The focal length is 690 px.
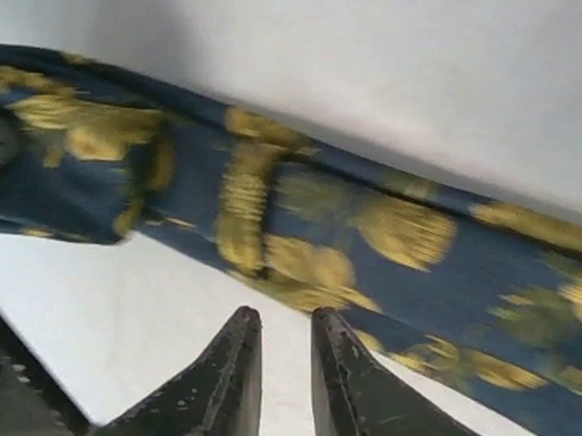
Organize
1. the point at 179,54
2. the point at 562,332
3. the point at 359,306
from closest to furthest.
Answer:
the point at 562,332 < the point at 359,306 < the point at 179,54

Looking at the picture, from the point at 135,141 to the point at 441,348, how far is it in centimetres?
10.9

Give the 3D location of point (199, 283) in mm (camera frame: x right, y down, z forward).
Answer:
(-33, 24, 248)

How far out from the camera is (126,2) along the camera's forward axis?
0.755 ft

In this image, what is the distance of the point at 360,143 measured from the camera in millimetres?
197

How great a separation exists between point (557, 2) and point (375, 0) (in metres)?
0.047

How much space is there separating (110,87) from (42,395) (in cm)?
17.6

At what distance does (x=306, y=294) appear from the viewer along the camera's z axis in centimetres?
21.0

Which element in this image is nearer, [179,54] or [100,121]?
[100,121]

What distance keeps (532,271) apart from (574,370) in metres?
0.027

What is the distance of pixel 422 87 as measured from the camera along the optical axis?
18.3 centimetres

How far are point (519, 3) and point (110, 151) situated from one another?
0.392ft

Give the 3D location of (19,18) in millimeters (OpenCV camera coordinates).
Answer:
(-103, -76, 261)

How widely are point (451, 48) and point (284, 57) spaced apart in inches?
2.00

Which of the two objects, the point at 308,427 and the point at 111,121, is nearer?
the point at 111,121

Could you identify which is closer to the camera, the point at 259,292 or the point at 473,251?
the point at 473,251

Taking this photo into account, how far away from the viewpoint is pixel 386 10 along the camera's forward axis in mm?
183

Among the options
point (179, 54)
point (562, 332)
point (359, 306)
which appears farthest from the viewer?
point (179, 54)

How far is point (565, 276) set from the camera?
6.57 inches

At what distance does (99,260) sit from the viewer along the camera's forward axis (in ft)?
0.902

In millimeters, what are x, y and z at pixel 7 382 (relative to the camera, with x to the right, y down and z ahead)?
(-141, 82, 335)

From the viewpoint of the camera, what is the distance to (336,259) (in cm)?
19.8

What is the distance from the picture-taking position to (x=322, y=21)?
0.635 feet
